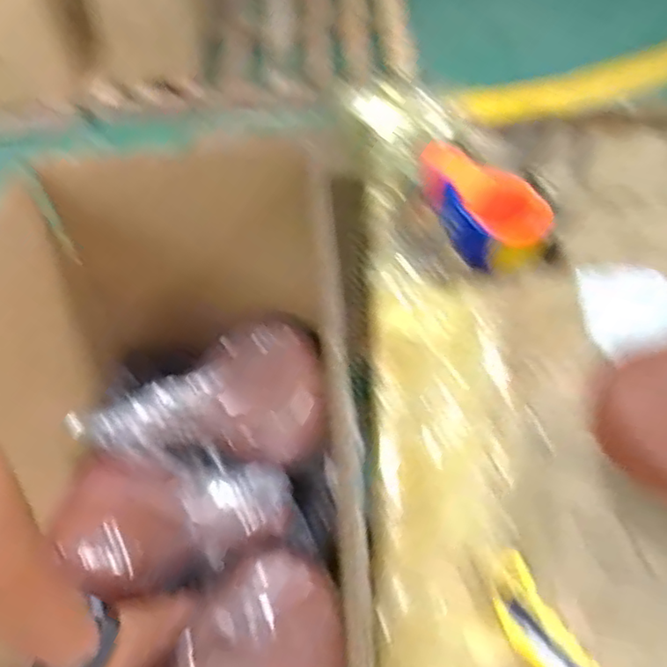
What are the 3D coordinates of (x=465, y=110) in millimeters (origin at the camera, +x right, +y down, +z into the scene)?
(181, -304, 850)

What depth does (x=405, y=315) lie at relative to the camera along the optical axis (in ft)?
2.247

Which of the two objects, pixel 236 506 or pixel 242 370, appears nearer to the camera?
pixel 236 506

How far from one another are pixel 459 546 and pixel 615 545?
0.422ft

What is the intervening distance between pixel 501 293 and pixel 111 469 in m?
0.479

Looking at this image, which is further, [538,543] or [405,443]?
[405,443]

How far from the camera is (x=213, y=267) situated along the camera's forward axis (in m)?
0.808

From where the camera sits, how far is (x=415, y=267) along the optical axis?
0.728m

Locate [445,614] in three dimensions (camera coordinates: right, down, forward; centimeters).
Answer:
(9.0, 22.4, 49.7)

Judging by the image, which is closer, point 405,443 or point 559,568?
point 559,568

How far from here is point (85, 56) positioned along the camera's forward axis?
1.973 m

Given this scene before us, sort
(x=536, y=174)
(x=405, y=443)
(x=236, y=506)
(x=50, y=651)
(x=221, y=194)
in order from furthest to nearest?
(x=536, y=174) → (x=221, y=194) → (x=236, y=506) → (x=405, y=443) → (x=50, y=651)

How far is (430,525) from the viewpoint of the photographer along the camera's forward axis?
1.807ft

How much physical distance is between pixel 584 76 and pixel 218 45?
1.928 m

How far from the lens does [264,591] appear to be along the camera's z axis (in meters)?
0.630

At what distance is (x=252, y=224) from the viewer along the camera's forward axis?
2.492 feet

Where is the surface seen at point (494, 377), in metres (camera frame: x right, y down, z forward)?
(0.165, 0.046, 0.638)

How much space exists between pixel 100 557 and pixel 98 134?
1775mm

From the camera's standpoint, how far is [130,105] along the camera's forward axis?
208.7cm

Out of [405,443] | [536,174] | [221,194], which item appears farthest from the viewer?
[536,174]

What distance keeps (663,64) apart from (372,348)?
0.525 metres

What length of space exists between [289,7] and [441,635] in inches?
103.06

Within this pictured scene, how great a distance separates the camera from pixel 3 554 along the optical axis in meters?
0.393
